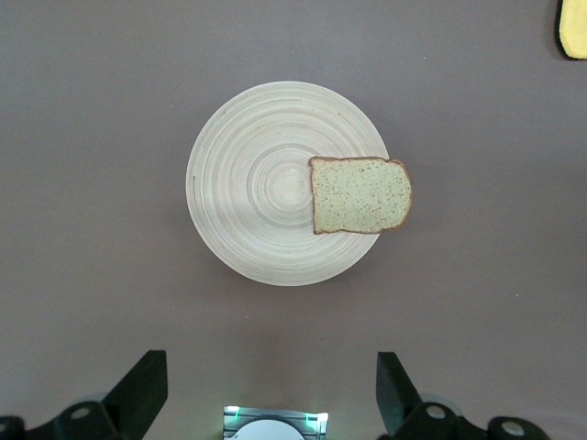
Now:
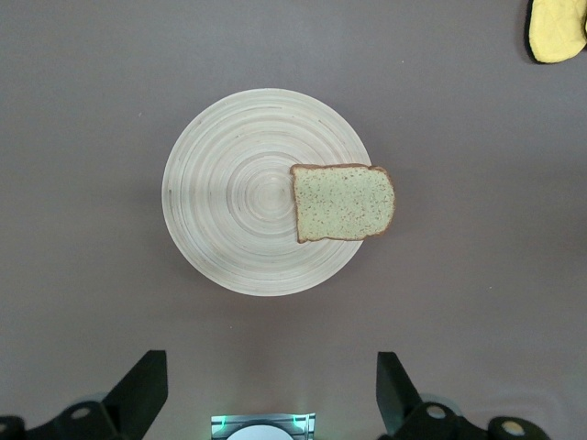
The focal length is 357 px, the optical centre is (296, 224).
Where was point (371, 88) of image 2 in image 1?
[392, 83]
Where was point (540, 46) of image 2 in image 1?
[571, 41]
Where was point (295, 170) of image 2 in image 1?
[314, 161]
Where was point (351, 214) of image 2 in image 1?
[367, 207]
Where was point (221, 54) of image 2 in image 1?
[247, 50]
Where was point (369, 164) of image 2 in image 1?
[386, 157]
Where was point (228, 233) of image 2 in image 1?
[247, 221]
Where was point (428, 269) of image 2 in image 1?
[448, 269]
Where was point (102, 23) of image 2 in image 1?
[141, 21]
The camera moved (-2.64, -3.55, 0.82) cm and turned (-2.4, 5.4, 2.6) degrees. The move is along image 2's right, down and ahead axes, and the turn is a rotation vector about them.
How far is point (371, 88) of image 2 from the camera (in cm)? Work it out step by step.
In image 1: (392, 83)
Lens distortion: small
Corrected for the turn = (392, 83) rotated by (2.4, -5.4, -2.6) degrees = (351, 65)
Parallax in y = 65 − 88 = -23 px
Pixels from centre = 65 − 224 = -159 px
Depth = (focal length × move down − pixels from centre × move ahead) / parallax = (357 × (-3.55) − (-159) × 0.82) / (-23) = (-1267.35 − (-130.38)) / (-23) = -1136.97 / (-23) = 49.4 cm
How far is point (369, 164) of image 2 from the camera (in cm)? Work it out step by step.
In image 1: (386, 157)
Lens distortion: small
Corrected for the turn = (386, 157) rotated by (2.4, -5.4, -2.6) degrees = (348, 140)
Parallax in y = 140 − 164 = -24 px
Pixels from centre = 140 − 224 = -84 px
Depth = (focal length × move down − pixels from centre × move ahead) / parallax = (357 × (-3.55) − (-84) × 0.82) / (-24) = (-1267.35 − (-68.88)) / (-24) = -1198.47 / (-24) = 49.9 cm
